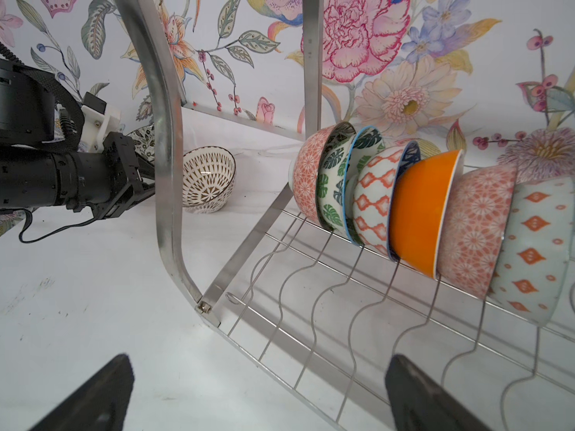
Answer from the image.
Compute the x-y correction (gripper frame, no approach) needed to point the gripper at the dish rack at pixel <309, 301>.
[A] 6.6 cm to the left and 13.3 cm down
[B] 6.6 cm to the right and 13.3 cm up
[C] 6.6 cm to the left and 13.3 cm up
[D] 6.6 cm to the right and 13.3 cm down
D

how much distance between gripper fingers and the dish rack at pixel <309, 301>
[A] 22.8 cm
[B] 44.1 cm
A

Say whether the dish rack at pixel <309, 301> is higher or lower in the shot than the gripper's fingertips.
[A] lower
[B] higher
B

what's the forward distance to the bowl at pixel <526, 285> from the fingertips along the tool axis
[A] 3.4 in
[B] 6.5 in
A

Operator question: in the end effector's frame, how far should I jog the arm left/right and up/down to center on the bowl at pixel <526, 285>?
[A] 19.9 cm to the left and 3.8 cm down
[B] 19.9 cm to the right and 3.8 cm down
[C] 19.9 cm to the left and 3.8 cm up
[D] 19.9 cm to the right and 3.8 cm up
B

